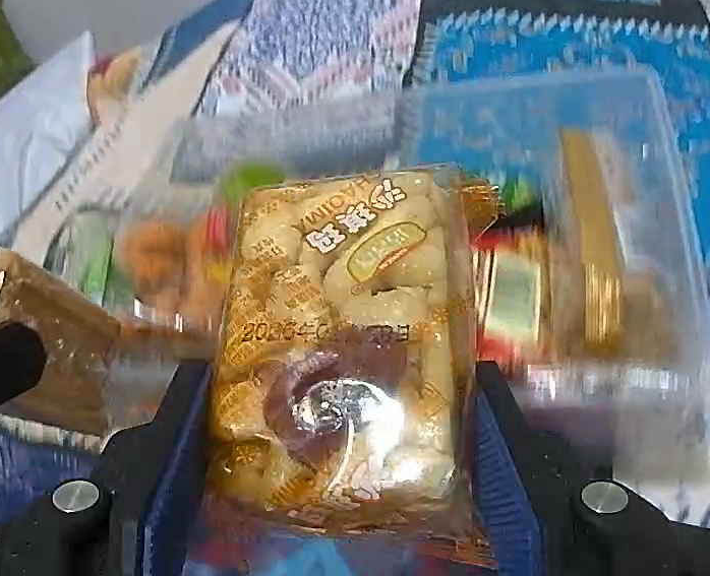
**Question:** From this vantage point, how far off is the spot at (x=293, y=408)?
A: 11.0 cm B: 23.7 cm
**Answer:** A: 11.0 cm

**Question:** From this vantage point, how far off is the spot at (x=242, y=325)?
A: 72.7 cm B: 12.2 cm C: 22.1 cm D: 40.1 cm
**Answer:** B: 12.2 cm

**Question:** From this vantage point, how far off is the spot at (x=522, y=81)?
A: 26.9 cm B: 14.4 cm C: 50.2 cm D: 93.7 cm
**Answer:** A: 26.9 cm

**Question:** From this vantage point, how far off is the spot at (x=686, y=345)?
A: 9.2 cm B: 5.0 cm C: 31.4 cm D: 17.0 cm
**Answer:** D: 17.0 cm

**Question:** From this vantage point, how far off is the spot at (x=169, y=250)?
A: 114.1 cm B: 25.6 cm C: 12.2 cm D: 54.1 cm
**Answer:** B: 25.6 cm

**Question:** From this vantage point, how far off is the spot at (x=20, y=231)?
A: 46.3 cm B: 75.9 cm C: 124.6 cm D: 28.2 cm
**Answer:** A: 46.3 cm

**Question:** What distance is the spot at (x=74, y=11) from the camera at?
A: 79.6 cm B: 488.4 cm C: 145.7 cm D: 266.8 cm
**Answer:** C: 145.7 cm

